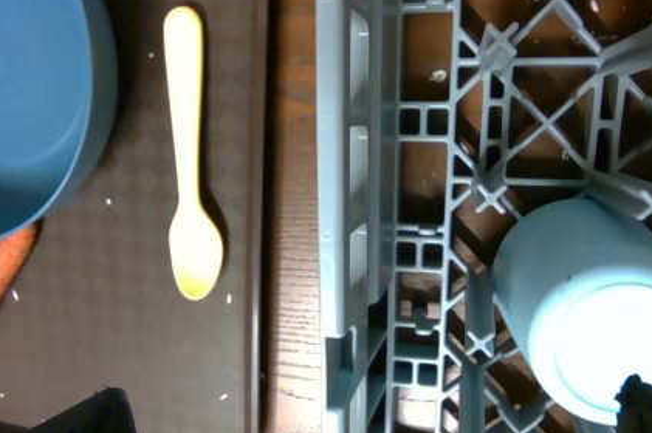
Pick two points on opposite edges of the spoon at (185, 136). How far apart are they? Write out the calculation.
Actual size ~ 16.0 cm
Edges: (174, 10), (201, 298)
Apparent size = sqrt((201 - 174)**2 + (298 - 10)**2) = 289 px
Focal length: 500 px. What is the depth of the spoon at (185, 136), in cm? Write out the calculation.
Depth = focal length * actual size / apparent size = 500 * 16.0 / 289 = 27.7 cm
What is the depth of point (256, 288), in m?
0.292
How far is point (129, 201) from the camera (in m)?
0.301
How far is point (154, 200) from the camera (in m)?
0.298
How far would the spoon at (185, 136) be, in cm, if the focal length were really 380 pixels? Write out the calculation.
Depth = focal length * actual size / apparent size = 380 * 16.0 / 289 = 21.0 cm
